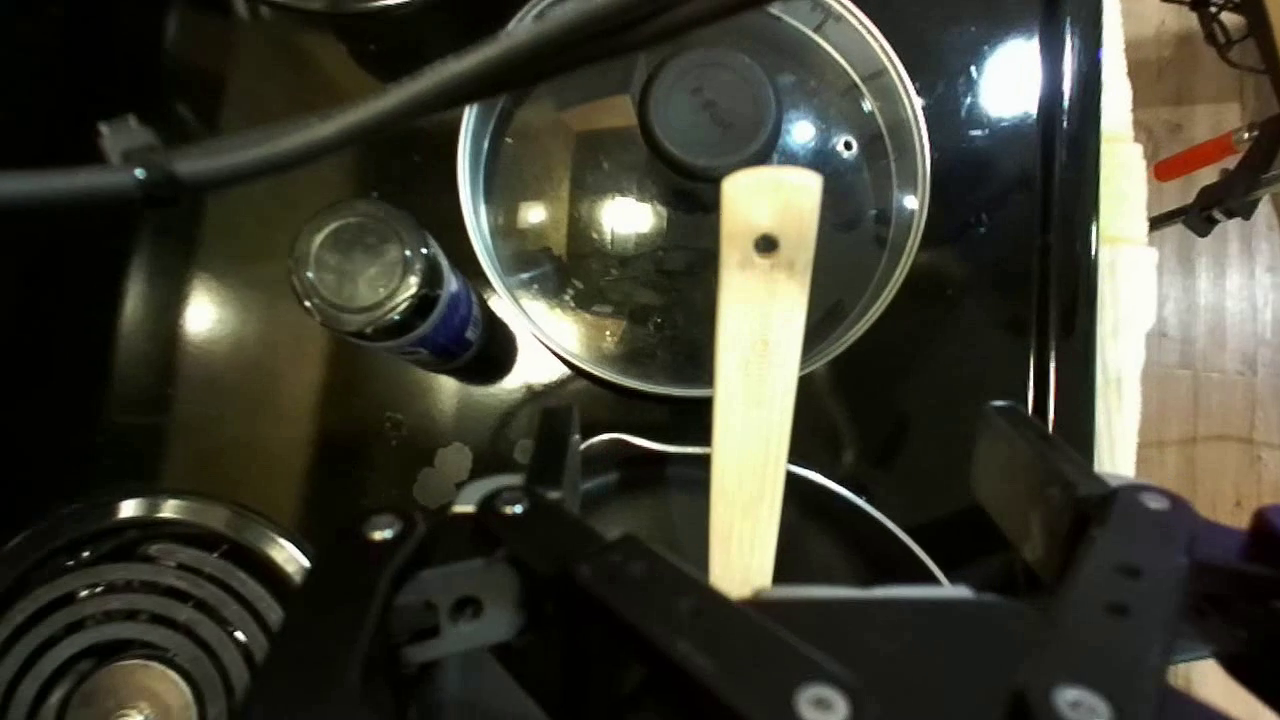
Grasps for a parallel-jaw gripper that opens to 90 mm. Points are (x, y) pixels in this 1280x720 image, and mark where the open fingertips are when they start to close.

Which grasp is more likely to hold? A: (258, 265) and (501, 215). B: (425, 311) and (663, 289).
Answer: A

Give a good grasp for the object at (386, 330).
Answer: [[332, 362], [446, 212]]

